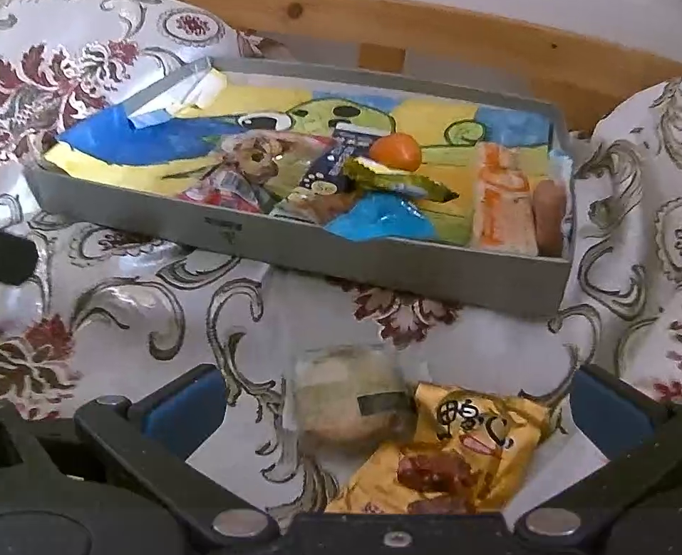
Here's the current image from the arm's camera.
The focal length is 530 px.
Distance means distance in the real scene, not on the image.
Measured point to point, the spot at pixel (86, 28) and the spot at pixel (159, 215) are 29 centimetres apart.
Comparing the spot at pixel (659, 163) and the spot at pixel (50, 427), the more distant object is the spot at pixel (659, 163).
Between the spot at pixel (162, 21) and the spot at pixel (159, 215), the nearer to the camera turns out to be the spot at pixel (159, 215).
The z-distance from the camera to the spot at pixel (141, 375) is 26 centimetres.
